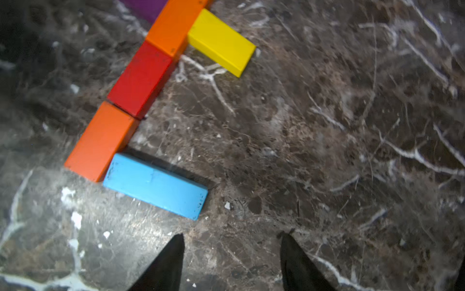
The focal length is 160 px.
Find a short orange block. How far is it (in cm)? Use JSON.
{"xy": [105, 137], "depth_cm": 14.2}
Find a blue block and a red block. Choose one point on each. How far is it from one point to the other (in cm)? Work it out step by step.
Blue block: pixel (134, 178), depth ≈ 14.5 cm
Red block: pixel (138, 87), depth ≈ 14.6 cm
Gap across the image ≈ 7.6 cm
Depth gap = 14.6 - 14.5 = 0.1 cm
Distance = √(gap across the image² + depth gap²) = √(7.6² + 0.1²) = 7.6 cm
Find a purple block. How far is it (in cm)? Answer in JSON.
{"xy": [147, 13], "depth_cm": 16.0}
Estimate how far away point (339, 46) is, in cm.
19.5
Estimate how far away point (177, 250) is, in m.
0.083
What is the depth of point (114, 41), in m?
0.157
